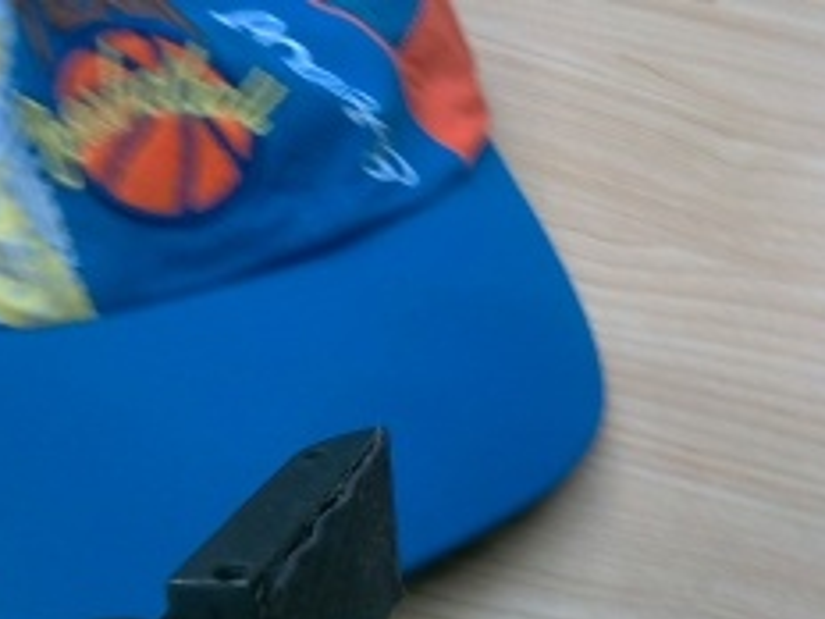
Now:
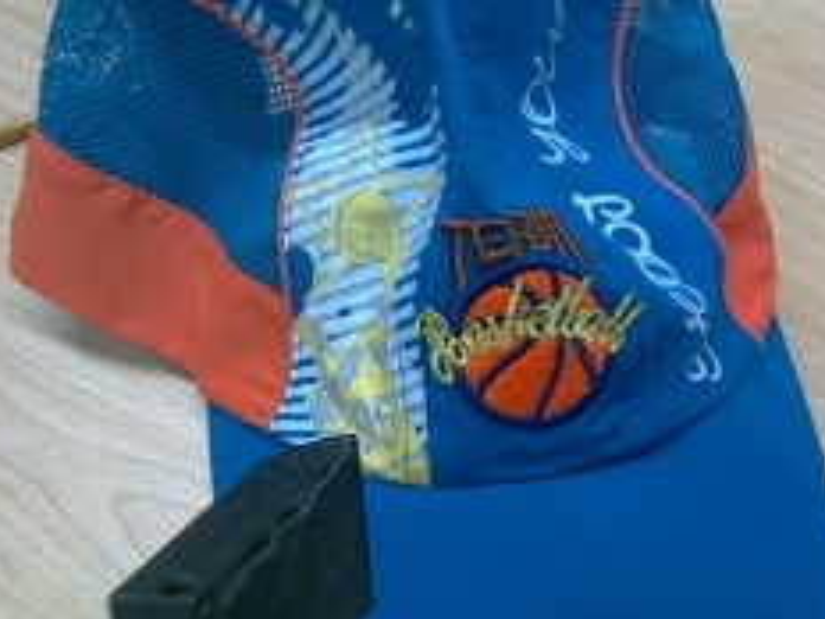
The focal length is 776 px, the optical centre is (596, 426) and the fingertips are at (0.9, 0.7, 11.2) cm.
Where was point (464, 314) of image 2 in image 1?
[53, 90]
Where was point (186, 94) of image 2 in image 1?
out of view
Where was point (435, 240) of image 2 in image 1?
[12, 21]
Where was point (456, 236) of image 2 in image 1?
[32, 9]
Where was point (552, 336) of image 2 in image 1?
[174, 113]
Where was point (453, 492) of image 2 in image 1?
[114, 319]
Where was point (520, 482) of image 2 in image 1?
[190, 292]
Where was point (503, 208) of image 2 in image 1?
out of view
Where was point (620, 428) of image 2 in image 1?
[290, 221]
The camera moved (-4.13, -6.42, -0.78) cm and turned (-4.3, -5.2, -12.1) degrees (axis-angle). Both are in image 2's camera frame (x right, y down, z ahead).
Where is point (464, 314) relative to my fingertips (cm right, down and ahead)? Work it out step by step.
In image 1: (53, 90)
Lens distortion: small
Corrected for the turn = (53, 90) rotated by (4.3, 5.2, 12.1) degrees = (218, -60)
Parallax in y = -60 - 314 = -374 px
Pixels from centre = -60 - 426 = -486 px
Depth = (focal length * move down - pixels from centre * move ahead) / parallax = (776 * (-6.42) - (-486) * (-0.78)) / (-374) = (-4981.92 - 379.08) / (-374) = -5361 / (-374) = 14.3 cm
Right of the camera = (x - centre x) * depth / focal length = (464 - 596) * 14.3 / 776 = -2.4 cm
Down from the camera = (y - centre y) * depth / focal length = (314 - 426) * 14.3 / 776 = -2.1 cm
From the fingertips = (right, down, depth) - fingertips = (-2.4, -2.1, 14.3) - (0.9, 0.7, 11.2) = (-3.3, -2.8, 3.1) cm
Would closing now pinch that exact spot? no
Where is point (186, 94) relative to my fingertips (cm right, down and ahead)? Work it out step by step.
In image 1: out of view, so can't triangulate
Estimated depth: about 17.4 cm
Right of the camera = (x - centre x) * depth / focal length = (186 - 596) * 17.4 / 776 = -9.2 cm
Down from the camera = (y - centre y) * depth / focal length = (94 - 426) * 17.4 / 776 = -7.4 cm
From the fingertips = (right, down, depth) - fingertips = (-9.2, -7.4, 17.4) - (0.9, 0.7, 11.2) = (-10.1, -8.1, 6.2) cm
Would closing now pinch that exact spot? no
